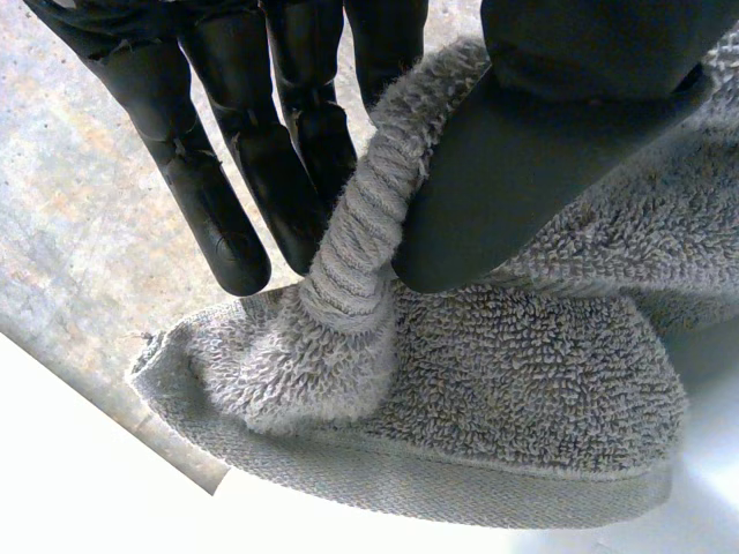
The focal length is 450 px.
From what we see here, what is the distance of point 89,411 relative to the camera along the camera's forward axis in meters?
0.604

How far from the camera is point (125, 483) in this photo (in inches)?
23.70

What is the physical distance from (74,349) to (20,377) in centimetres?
7.3

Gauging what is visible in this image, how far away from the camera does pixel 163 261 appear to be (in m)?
0.602

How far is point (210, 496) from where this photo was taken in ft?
2.062

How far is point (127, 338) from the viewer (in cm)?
60.6

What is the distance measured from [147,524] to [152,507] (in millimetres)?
23

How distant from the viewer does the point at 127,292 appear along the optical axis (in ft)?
1.963

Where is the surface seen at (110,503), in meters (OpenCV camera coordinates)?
(-0.343, 0.294, 0.591)

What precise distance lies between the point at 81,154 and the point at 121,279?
0.544ft

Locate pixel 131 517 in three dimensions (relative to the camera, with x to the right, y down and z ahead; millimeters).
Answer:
(-316, 313, 593)

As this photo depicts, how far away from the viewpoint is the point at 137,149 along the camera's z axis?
58.0 cm

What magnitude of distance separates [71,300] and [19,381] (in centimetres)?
12.4

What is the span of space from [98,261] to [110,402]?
0.631 ft

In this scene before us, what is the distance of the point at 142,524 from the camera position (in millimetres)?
598

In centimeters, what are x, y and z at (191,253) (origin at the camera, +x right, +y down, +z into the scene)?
(-24.1, -3.7, 60.7)

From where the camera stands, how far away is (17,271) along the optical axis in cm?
57.2

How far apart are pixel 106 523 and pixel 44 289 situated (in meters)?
0.316
